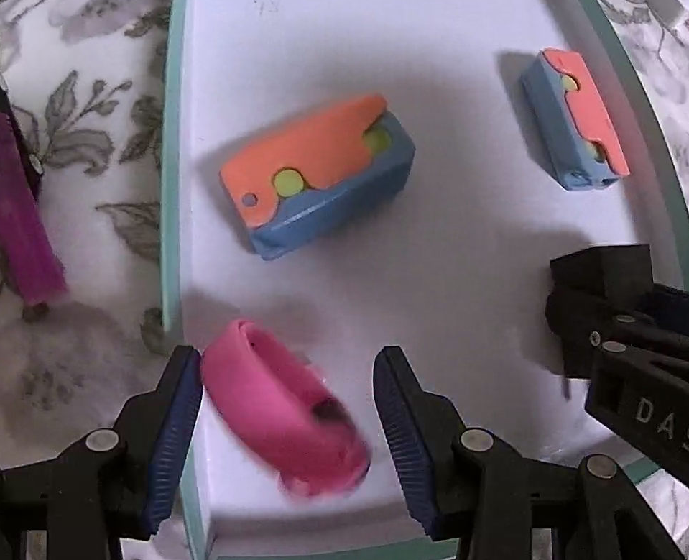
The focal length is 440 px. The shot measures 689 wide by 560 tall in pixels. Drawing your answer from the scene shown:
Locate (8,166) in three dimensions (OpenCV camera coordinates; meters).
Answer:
(-0.128, -0.042, 0.129)

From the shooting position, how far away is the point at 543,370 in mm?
169

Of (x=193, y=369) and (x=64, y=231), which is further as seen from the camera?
(x=64, y=231)

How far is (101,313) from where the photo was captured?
0.494 feet

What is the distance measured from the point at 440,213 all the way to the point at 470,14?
12.5cm

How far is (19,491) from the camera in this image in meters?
0.060

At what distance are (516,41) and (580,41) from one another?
0.168 feet

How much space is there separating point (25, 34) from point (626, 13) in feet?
1.335

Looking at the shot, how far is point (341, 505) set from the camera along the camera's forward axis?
149 mm

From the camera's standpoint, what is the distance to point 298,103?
17.7 centimetres

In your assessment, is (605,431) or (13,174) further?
(605,431)

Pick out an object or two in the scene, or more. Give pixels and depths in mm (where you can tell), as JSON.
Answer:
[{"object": "teal-rimmed white tray", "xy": [170, 110], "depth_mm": 141}, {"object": "pink watch band", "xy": [286, 407]}]

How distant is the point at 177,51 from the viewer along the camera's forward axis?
5.84 inches

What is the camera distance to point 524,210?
182 mm

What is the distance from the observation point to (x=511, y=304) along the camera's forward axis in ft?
0.566

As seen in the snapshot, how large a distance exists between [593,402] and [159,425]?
0.101 metres

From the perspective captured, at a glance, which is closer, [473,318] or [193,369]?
[193,369]

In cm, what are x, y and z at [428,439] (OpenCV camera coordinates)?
(1.8, 3.3, 8.6)
